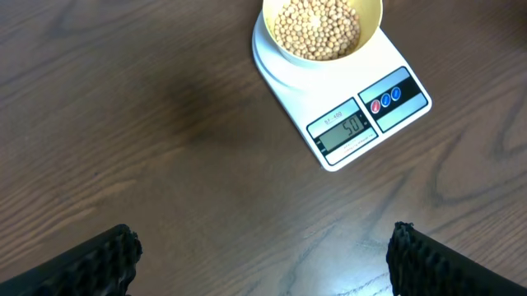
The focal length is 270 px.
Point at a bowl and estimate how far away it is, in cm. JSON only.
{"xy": [368, 20], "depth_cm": 28.5}
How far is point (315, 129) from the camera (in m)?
0.31
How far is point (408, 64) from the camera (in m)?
0.32
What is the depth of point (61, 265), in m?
0.06
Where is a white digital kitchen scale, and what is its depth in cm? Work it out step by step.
Pixel: (350, 104)
Opposite edges: (281, 103), (385, 35)
Size in pixels = √((385 - 281)² + (103 - 35)²) = 124 px
Actual size ≈ 15.1 cm
Distance from the camera = focal length × actual size / size in pixels = 270 × 15.1 / 124 = 32.9 cm
